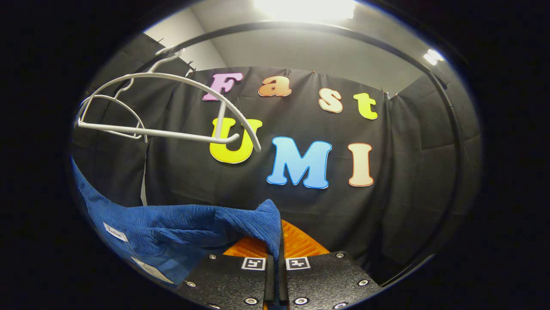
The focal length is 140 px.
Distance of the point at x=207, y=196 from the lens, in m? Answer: It's roughly 0.707 m from the lens.
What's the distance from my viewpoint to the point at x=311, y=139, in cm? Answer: Approximately 77.3 cm.
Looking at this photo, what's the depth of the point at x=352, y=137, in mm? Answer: The point at x=352, y=137 sits about 767 mm away.
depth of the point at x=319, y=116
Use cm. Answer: 79.8 cm from the camera.
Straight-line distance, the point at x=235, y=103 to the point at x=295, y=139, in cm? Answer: Estimated: 47.4 cm.
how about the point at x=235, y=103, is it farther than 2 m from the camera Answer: nope
